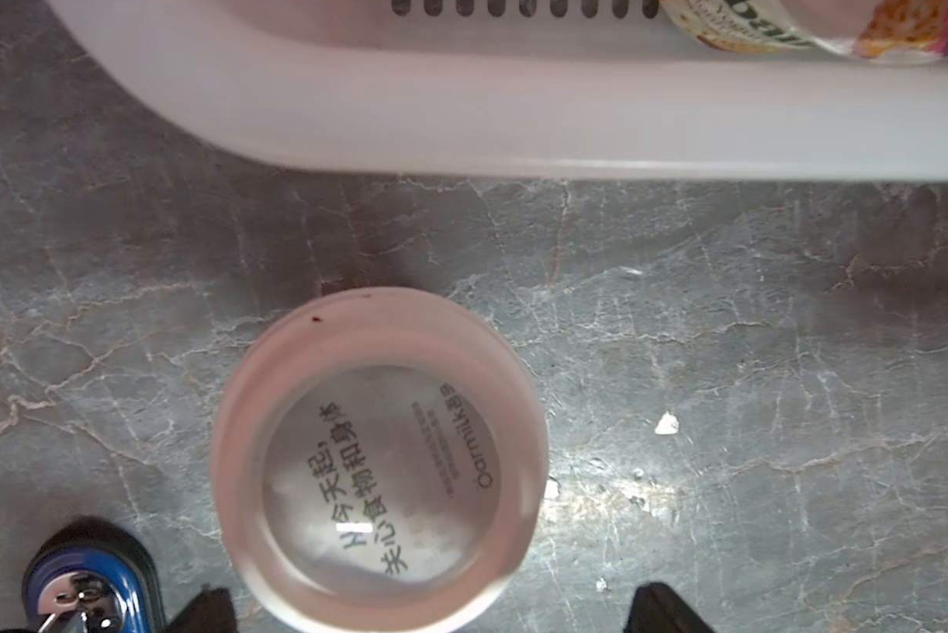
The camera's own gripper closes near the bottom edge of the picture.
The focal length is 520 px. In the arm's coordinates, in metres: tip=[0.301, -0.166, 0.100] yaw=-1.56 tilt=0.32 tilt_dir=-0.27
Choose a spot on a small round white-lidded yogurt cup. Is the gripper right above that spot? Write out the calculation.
Small round white-lidded yogurt cup: at (378, 467)
Going straight down, the gripper lands at: (426, 554)
Offset right in the image ≈ -0.010 m
Offset up in the image ≈ 0.016 m
Image right, in the arm's axes = (cos(yaw), sin(yaw)) = (cos(-1.56), sin(-1.56)) = (0.011, -1.000)
Image up, in the arm's axes = (-sin(yaw), cos(yaw)) = (1.000, 0.011)
Move = offset right · image right + offset up · image up = -0.010 · (0.011, -1.000) + 0.016 · (1.000, 0.011) = (0.016, 0.010) m
New position = tip + move = (0.301, -0.166) + (0.016, 0.010) = (0.317, -0.156) m
Distance to move = √(0.016² + 0.010²) = 0.019 m
Lined up (within 0.02 m)? 0.019 < 0.02, so yes
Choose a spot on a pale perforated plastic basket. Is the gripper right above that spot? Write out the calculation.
Pale perforated plastic basket: at (499, 127)
Going straight down, the gripper lands at: (426, 554)
Offset right in the image ≈ 0.007 m
Offset up in the image ≈ 0.076 m
Image right, in the arm's axes = (cos(yaw), sin(yaw)) = (cos(-1.56), sin(-1.56)) = (0.011, -1.000)
Image up, in the arm's axes = (-sin(yaw), cos(yaw)) = (1.000, 0.011)
Move = offset right · image right + offset up · image up = 0.007 · (0.011, -1.000) + 0.076 · (1.000, 0.011) = (0.076, -0.006) m
New position = tip + move = (0.301, -0.166) + (0.076, -0.006) = (0.377, -0.172) m
Distance to move = √(0.076² + (-0.006)²) = 0.076 m
Lined up (within 0.02 m)? 0.076 ≥ 0.02, so no
